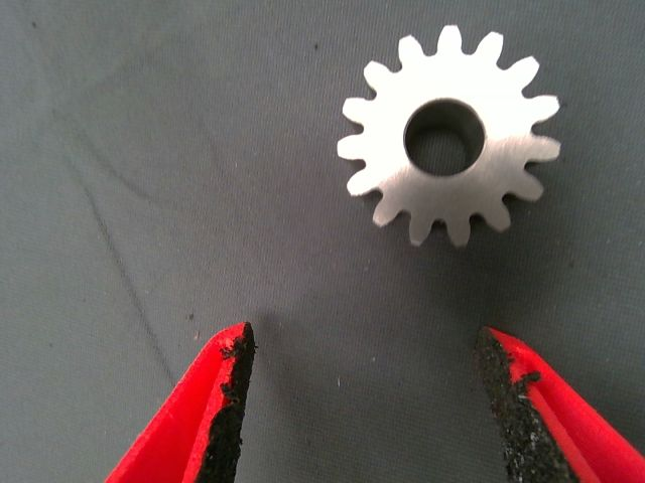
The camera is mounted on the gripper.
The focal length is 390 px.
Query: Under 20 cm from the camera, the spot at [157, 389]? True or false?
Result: true
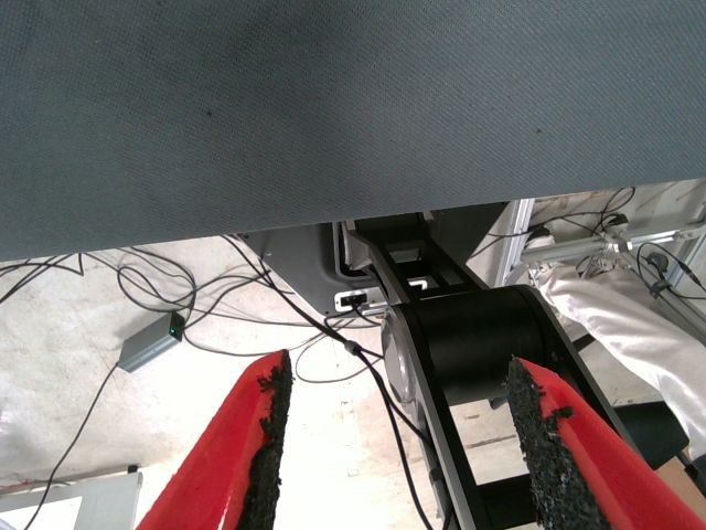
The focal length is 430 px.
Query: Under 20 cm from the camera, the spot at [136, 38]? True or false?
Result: true
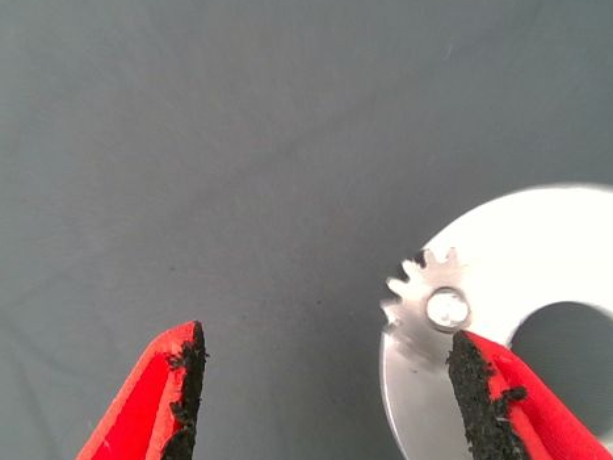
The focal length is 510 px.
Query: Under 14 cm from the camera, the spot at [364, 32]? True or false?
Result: false
